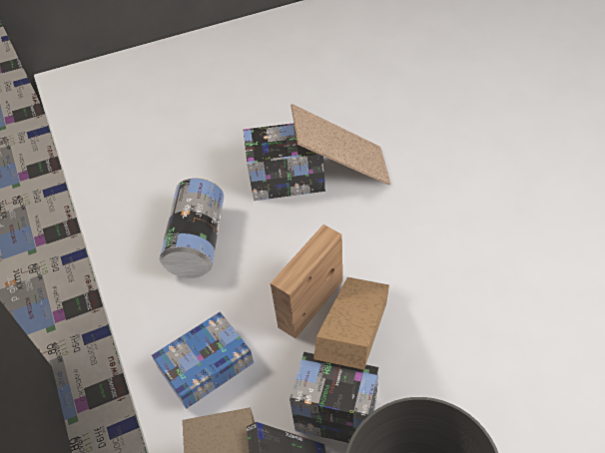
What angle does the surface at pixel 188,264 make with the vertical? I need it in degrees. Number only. 0
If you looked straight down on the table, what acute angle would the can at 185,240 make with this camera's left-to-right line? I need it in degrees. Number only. 86
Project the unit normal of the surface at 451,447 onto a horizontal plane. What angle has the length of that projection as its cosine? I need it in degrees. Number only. 13
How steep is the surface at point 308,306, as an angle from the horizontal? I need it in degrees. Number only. 90
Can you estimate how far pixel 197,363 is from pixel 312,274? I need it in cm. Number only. 17
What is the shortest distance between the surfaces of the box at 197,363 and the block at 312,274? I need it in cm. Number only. 5
